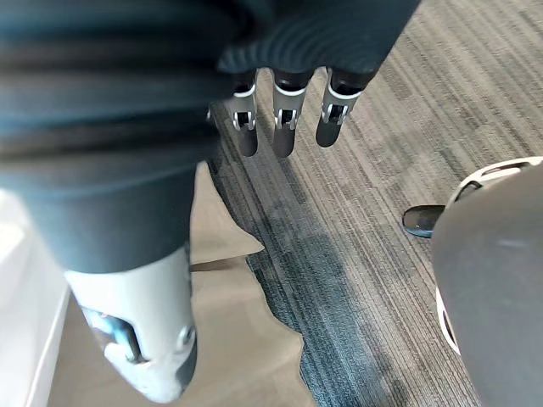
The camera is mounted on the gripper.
Looking at the carpet @ (382, 213) and pixel (104, 310), what sits nearer the lens is pixel (104, 310).
The Euclidean distance from pixel (359, 304) to the carpet @ (382, 213) measures 211 mm.
As the crow flies, pixel (414, 375) to pixel (104, 310) is 643 mm.
Of pixel (251, 261) and pixel (359, 304), the more remote from the camera is pixel (251, 261).
The depth of pixel (414, 375) is 517 mm.
Looking through the camera, pixel (433, 46) is about 564 mm away.
The camera depth at pixel (453, 83) is 538 mm.
Measured from the camera, pixel (443, 33) is 559 mm away.
